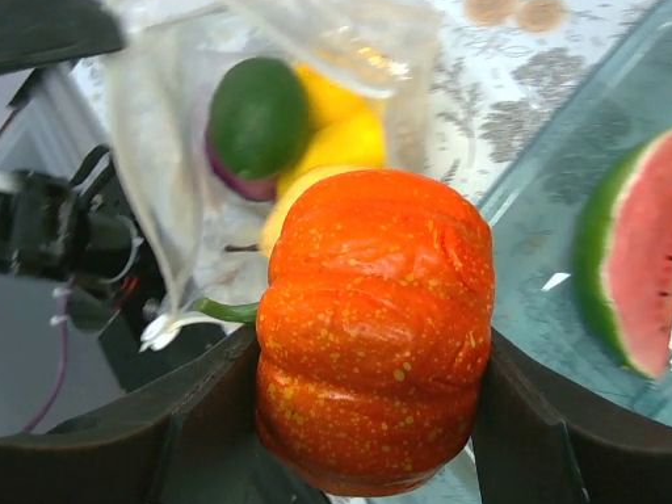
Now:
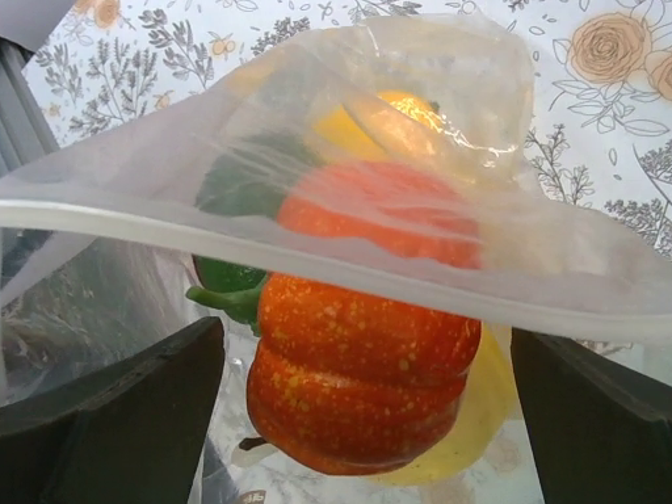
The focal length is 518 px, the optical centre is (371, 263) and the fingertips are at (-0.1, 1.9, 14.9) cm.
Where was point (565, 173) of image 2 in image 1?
[465, 89]
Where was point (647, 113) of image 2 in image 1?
[516, 41]
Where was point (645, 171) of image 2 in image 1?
[516, 79]
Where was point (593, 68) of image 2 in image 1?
[481, 17]
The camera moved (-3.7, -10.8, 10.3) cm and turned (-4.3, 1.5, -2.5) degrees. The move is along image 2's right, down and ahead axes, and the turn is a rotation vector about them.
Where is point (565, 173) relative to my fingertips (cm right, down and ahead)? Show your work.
Match in image 1: (465, 89)
Lens distortion: small
Corrected for the turn = (465, 89) rotated by (4.3, -1.5, 2.5) degrees = (462, 50)
Shift in y = 50 - 173 = -123 px
Pixels from centre = 50 - 263 = -213 px
Depth = (focal length × move down - pixels from centre × move ahead) / shift = (518 × (-10.8) - (-213) × 10.3) / (-123) = (-5594.4 - (-2193.9)) / (-123) = -3400.5 / (-123) = 27.6 cm
Right of the camera = (x - centre x) × depth / focal length = (565 - 371) × 27.6 / 518 = 10.3 cm
Down from the camera = (y - centre y) × depth / focal length = (173 - 263) × 27.6 / 518 = -4.8 cm
From the fingertips = (right, down, depth) - fingertips = (10.3, -4.8, 27.6) - (-0.1, 1.9, 14.9) = (10.4, -6.7, 12.7) cm
If I closed now, would that point be between the fingertips? no
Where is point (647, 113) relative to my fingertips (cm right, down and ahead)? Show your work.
Match in image 1: (516, 41)
Lens distortion: small
Corrected for the turn = (516, 41) rotated by (4.3, -1.5, 2.5) degrees = (517, 2)
Shift in x = 517 - 647 = -130 px
Pixels from centre = 517 - 371 = 146 px
Depth = (focal length × move right - pixels from centre × move ahead) / shift = (518 × (-3.7) - 146 × 10.3) / (-130) = (-1916.6 - 1503.8) / (-130) = -3420.4 / (-130) = 26.3 cm
Right of the camera ≈ 14.2 cm
Down from the camera ≈ -7.7 cm
From the fingertips = (right, down, depth) - fingertips = (14.2, -7.7, 26.3) - (-0.1, 1.9, 14.9) = (14.3, -9.6, 11.4) cm
If I closed now, would that point be between the fingertips? no
